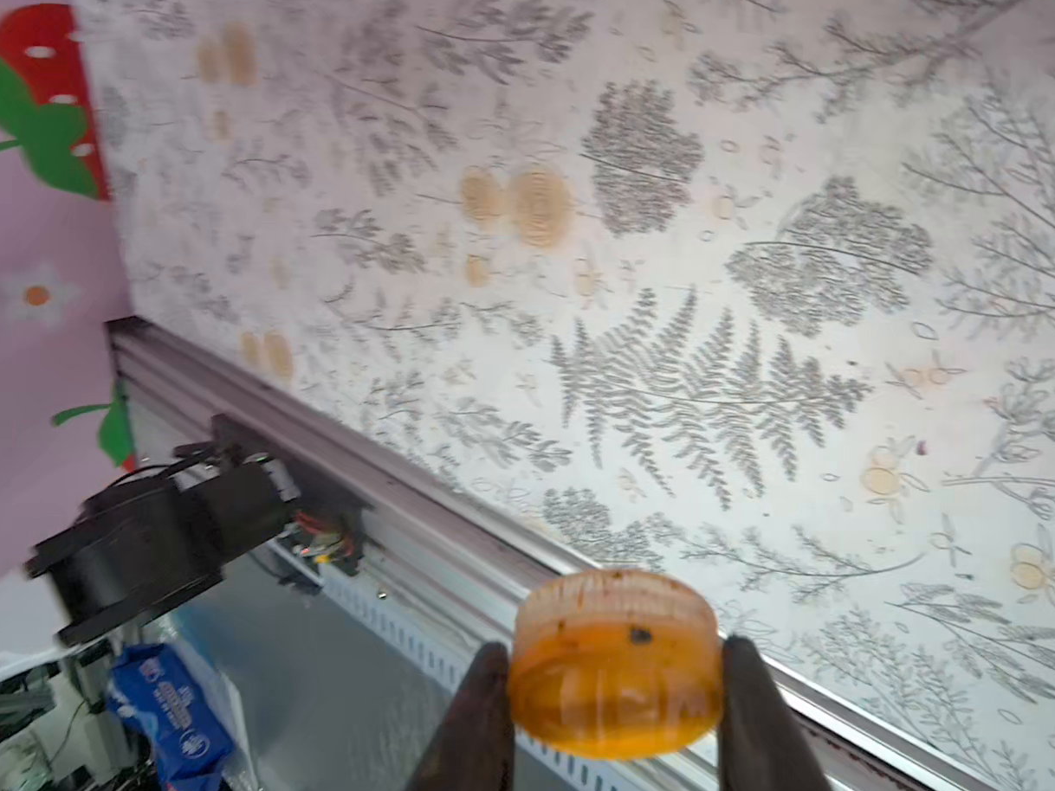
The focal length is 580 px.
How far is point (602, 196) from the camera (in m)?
0.27
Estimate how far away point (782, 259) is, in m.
0.24
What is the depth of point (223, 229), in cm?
45.9
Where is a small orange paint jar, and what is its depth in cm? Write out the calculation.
Pixel: (613, 679)
Edge pixels: (511, 664), (721, 664)
Span in the image = 721 − 511 = 210 px
Real span ≈ 2.9 cm
Depth = focal length × real span / span in the image = 580 × 2.9 / 210 = 8.0 cm
